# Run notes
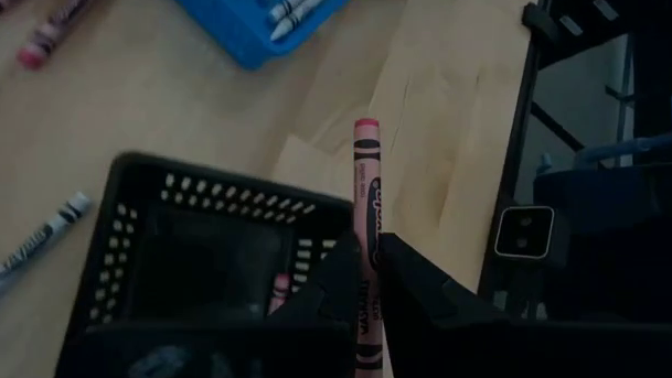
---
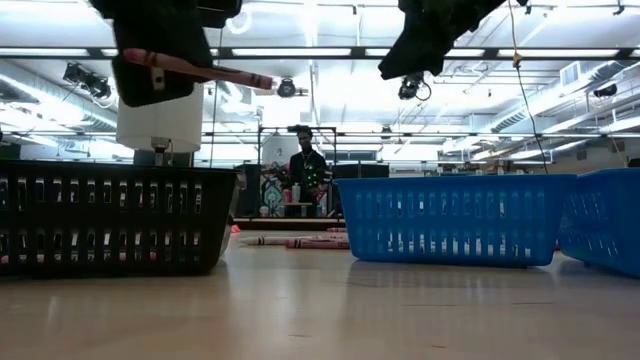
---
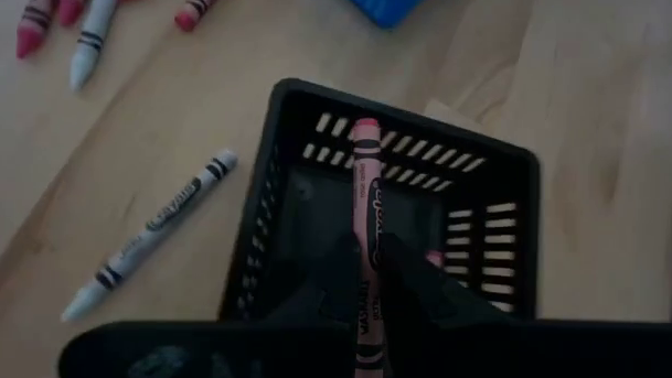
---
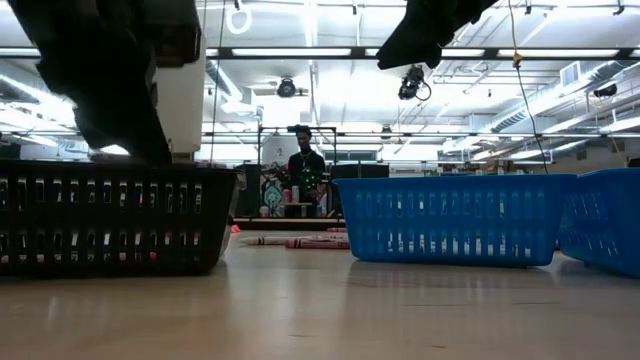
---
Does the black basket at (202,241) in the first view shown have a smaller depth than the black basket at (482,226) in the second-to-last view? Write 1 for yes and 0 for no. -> 0
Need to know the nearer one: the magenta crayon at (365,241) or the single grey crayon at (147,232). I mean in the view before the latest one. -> the magenta crayon
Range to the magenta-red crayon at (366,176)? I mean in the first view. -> 4.4 in
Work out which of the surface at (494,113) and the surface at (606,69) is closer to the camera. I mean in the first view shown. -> the surface at (494,113)
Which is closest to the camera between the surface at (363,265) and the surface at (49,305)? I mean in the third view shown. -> the surface at (363,265)
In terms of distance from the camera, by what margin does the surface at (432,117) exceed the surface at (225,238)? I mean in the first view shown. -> 3.5 in
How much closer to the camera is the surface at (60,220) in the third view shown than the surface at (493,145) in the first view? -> 7.0 in
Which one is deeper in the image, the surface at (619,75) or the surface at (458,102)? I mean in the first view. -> the surface at (619,75)
